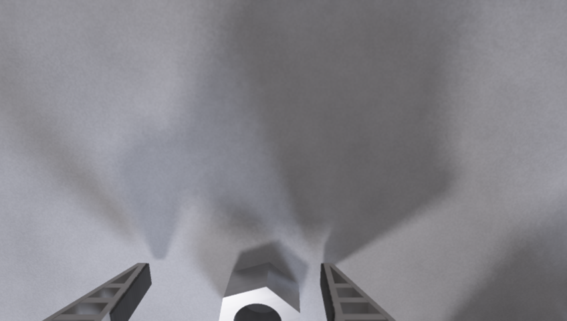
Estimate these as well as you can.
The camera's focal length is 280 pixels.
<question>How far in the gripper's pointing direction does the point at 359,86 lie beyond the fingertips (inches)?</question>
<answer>I'd say 0.2 in.</answer>
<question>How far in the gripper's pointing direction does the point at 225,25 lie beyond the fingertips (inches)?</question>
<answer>I'd say 0.3 in.</answer>
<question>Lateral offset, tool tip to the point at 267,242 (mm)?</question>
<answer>11 mm right.</answer>
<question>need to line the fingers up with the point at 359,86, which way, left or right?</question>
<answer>Right, as far as I can tell.</answer>
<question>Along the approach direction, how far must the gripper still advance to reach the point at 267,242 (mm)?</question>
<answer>Roughly 6 mm.</answer>
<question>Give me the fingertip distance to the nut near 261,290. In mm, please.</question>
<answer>12 mm in a straight line.</answer>
